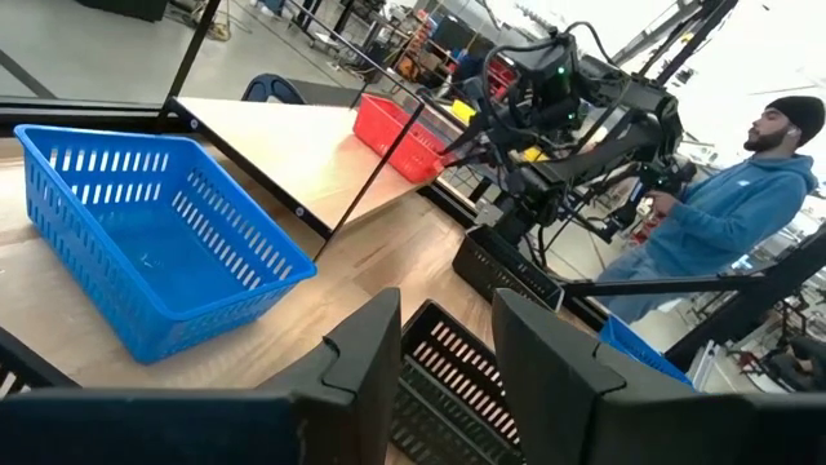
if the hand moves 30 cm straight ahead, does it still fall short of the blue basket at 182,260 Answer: no
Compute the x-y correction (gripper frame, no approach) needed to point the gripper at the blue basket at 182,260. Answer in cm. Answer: Move the gripper 17.9 cm to the left and 6.3 cm down.
